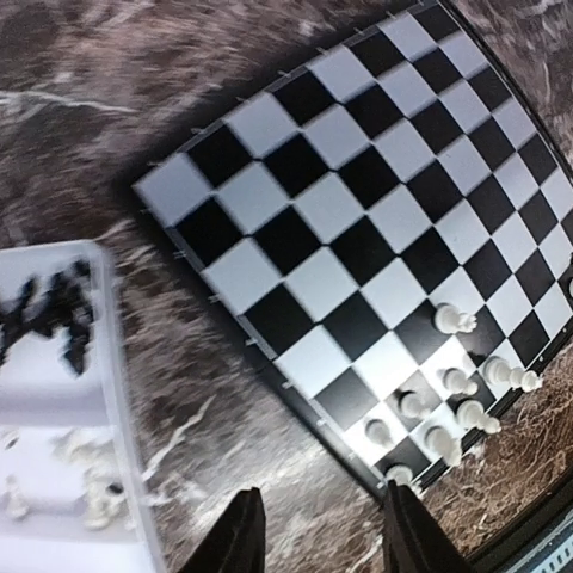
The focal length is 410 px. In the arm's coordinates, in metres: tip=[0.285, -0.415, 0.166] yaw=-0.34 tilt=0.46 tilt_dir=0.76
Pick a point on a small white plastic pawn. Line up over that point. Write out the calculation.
Small white plastic pawn: pixel (456, 381)
Going straight down, the gripper lands at: (268, 379)
Offset right in the image ≈ 0.117 m
Offset up in the image ≈ -0.009 m
Image right, in the arm's axes = (cos(yaw), sin(yaw)) = (cos(-0.34), sin(-0.34)) = (0.943, -0.333)
Image up, in the arm's axes = (-sin(yaw), cos(yaw)) = (0.333, 0.943)
Move = offset right × image right + offset up × image up = 0.117 × (0.943, -0.333) + (-0.009) × (0.333, 0.943) = (0.107, -0.047) m
Goal = tip + move = (0.285, -0.415) + (0.107, -0.047) = (0.392, -0.462) m
Length of the move = √(0.107² + (-0.047)²) = 0.117 m
Lined up before moving (within 0.02 m)? 0.117 ≥ 0.02, so no
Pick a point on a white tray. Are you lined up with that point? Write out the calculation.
White tray: pixel (34, 400)
Going straight down, the gripper lands at: (268, 379)
Offset right in the image ≈ -0.155 m
Offset up in the image ≈ -0.015 m
Image right, in the arm's axes = (cos(yaw), sin(yaw)) = (cos(-0.34), sin(-0.34)) = (0.943, -0.333)
Image up, in the arm's axes = (-sin(yaw), cos(yaw)) = (0.333, 0.943)
Move = offset right × image right + offset up × image up = -0.155 × (0.943, -0.333) + (-0.015) × (0.333, 0.943) = (-0.151, 0.037) m
Goal = tip + move = (0.285, -0.415) + (-0.151, 0.037) = (0.134, -0.378) m
Length of the move = √((-0.151)² + 0.037²) = 0.155 m
Lined up (within 0.02 m)? 0.155 ≥ 0.02, so no
